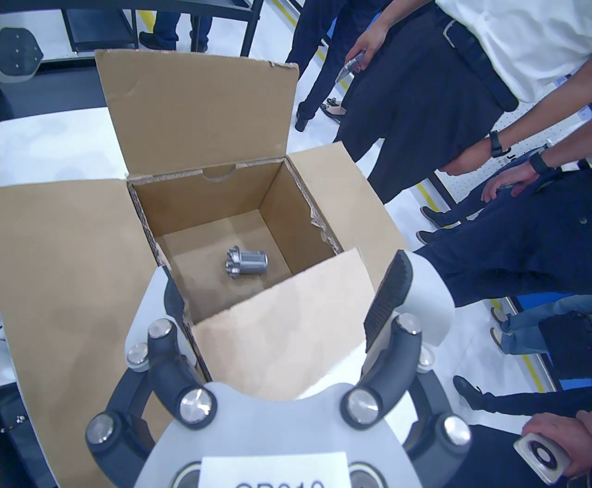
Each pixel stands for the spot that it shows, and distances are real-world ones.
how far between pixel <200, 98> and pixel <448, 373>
approx. 175.0 centimetres
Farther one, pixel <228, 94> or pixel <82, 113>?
pixel <82, 113>
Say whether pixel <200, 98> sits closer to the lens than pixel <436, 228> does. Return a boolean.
true
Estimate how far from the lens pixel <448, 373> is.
approx. 128.2 centimetres
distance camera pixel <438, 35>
approx. 48.5 centimetres
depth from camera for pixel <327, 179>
approx. 36.1 centimetres
